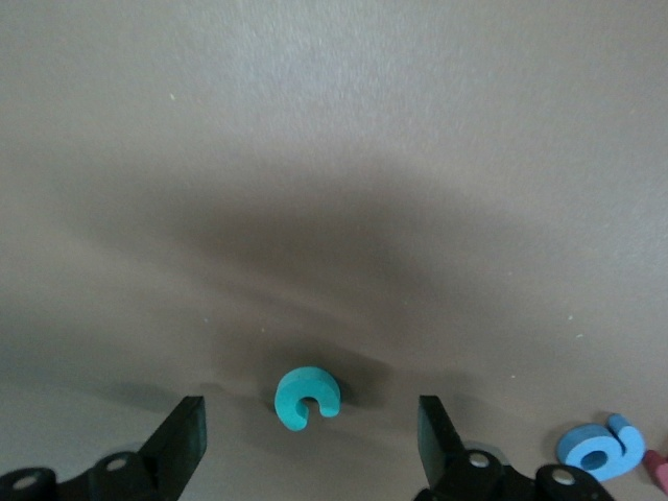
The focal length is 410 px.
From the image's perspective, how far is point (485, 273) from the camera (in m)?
0.15

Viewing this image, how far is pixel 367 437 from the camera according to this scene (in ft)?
0.55

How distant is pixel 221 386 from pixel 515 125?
0.14 metres

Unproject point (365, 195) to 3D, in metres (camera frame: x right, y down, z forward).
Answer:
(0.010, -0.020, 0.139)

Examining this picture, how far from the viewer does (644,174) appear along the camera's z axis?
139 mm

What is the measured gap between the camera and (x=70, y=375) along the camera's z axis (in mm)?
155

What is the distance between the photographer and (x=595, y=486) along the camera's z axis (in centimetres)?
9.5

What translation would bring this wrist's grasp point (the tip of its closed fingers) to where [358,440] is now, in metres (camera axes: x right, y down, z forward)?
(0.019, 0.015, 0.003)

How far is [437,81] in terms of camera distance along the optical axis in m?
0.13

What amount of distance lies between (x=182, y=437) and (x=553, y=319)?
0.459ft

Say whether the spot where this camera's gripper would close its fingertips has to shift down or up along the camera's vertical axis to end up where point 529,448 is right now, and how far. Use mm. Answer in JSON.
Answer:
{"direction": "down", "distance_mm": 20}

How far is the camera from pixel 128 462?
107mm

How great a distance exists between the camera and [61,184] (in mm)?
135

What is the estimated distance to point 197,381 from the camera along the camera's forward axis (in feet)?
0.52

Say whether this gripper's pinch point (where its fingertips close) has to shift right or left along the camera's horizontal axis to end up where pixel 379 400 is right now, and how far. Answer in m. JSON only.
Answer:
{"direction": "right", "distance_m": 0.027}

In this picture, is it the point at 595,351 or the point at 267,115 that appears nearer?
the point at 267,115

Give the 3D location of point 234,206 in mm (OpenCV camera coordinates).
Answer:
(-35, -17, 139)

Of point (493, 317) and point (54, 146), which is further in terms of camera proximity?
point (493, 317)

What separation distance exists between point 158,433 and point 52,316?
0.07 m

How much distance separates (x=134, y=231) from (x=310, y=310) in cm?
6.8

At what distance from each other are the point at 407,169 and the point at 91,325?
0.13m

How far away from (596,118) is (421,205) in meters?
0.06

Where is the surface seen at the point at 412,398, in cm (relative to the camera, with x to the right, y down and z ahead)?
(3.0, 5.7, 16.2)

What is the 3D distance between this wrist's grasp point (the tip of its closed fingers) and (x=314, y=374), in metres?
0.02
